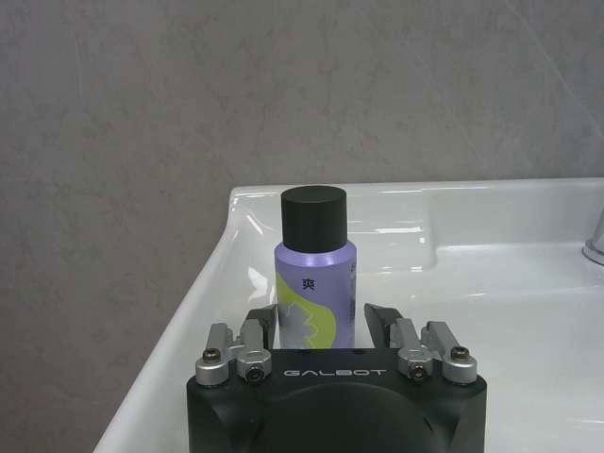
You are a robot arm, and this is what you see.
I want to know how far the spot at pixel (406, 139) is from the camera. Depth: 0.399 m.
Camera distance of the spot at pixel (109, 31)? Approximately 0.362 m.
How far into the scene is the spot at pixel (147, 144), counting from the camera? I'd estimate 0.403 m.
